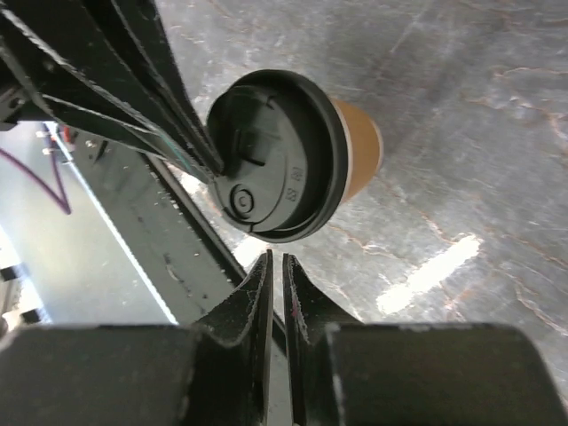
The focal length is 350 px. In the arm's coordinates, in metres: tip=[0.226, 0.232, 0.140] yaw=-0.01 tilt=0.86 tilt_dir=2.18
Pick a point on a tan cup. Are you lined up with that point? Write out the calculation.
Tan cup: at (366, 151)
Where the gripper would land, going straight down: (377, 213)
Gap right in the picture: about 0.007 m, ignoring height (the point only appears left of the landing spot because of the viewpoint)
Gap up in the picture: about 0.045 m
Picture right, in the arm's axes = (cos(yaw), sin(yaw)) = (cos(-0.01), sin(-0.01)) = (1.000, -0.010)
Picture up, in the arm's axes = (-sin(yaw), cos(yaw)) = (0.010, 1.000)
Move = gap right * picture right + gap up * picture up = 0.007 * (1.000, -0.010) + 0.045 * (0.010, 1.000) = (0.007, 0.045) m
Target = tip + move = (0.226, 0.232) + (0.007, 0.045) = (0.233, 0.277) m
Distance to move = sqrt(0.007^2 + 0.045^2) = 0.046 m
Lined up (within 0.02 m)? 0.046 >= 0.02, so no
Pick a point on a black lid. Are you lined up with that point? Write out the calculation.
Black lid: at (277, 133)
Where the gripper would land, going straight down: (377, 213)
Gap right in the picture: about -0.011 m
Gap up in the picture: about 0.054 m
Picture right, in the arm's axes = (cos(yaw), sin(yaw)) = (cos(-0.01), sin(-0.01)) = (1.000, -0.010)
Picture up, in the arm's axes = (-sin(yaw), cos(yaw)) = (0.010, 1.000)
Move = gap right * picture right + gap up * picture up = -0.011 * (1.000, -0.010) + 0.054 * (0.010, 1.000) = (-0.010, 0.054) m
Target = tip + move = (0.226, 0.232) + (-0.010, 0.054) = (0.216, 0.286) m
Distance to move = sqrt((-0.010)^2 + 0.054^2) = 0.055 m
Lined up (within 0.02 m)? 0.055 >= 0.02, so no
